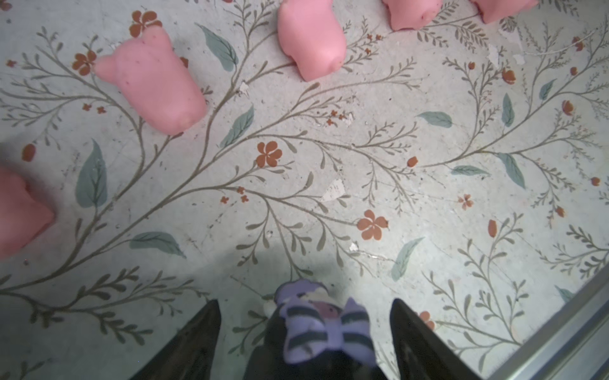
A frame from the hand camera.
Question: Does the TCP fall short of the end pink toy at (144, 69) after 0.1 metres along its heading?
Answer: no

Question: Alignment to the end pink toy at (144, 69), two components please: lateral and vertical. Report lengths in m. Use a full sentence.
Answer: The end effector points straight at the end pink toy at (144, 69) after shifting 0.068 metres to the left and 0.090 metres up.

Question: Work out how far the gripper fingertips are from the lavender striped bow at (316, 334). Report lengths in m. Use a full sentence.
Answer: Right now, the lavender striped bow at (316, 334) is 0.031 metres from the gripper tips.

